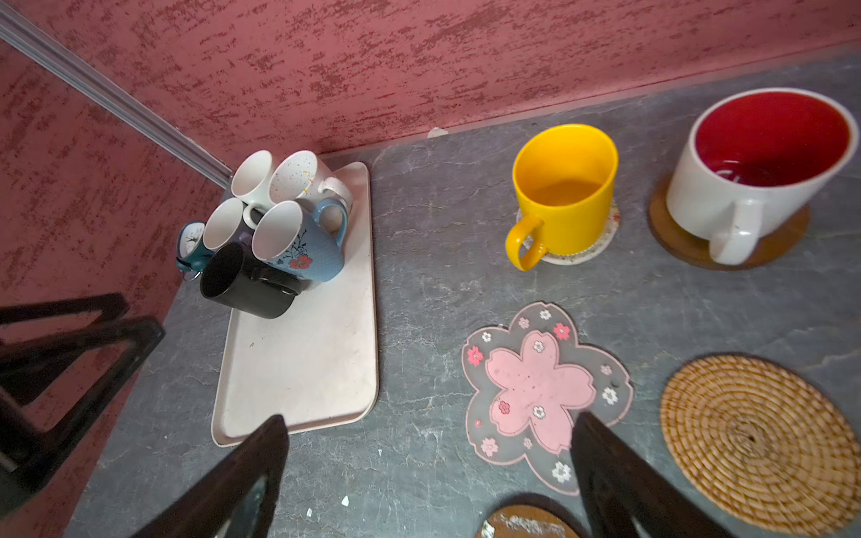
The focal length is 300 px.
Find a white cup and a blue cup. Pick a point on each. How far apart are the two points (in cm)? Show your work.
White cup: pixel (772, 141), depth ≈ 24.0 cm
Blue cup: pixel (291, 243), depth ≈ 36.2 cm
Difference in the image plane ≈ 44.4 cm
Depth difference = 36.2 − 24.0 = 12.2 cm
Total distance = √(difference in the image plane² + depth difference²) = √(44.4² + 12.2²) = 46.0 cm
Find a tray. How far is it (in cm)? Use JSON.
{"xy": [300, 361], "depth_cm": 41.7}
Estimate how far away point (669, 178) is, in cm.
30.4
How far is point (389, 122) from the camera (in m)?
0.52
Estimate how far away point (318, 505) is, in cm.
33.2
